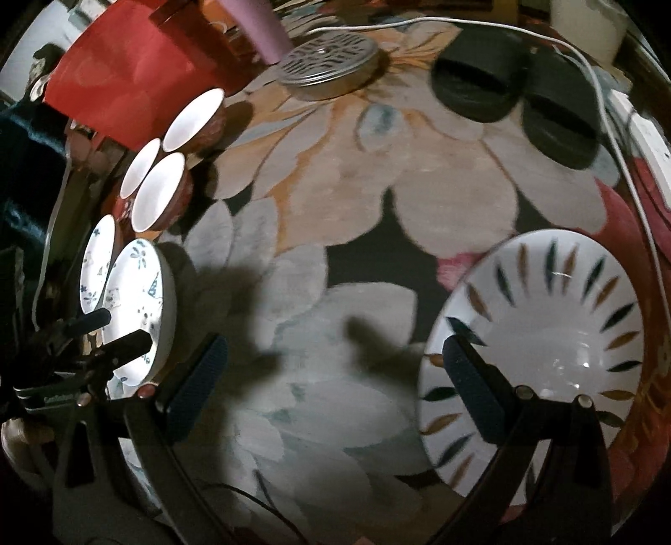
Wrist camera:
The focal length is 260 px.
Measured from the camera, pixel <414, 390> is 16.2 centimeters away.
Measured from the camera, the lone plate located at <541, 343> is 13.1 centimeters away.
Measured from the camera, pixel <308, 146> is 25.0 centimeters away.
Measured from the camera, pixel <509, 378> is 13.2 centimeters away.
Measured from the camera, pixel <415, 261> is 18.6 centimeters away.
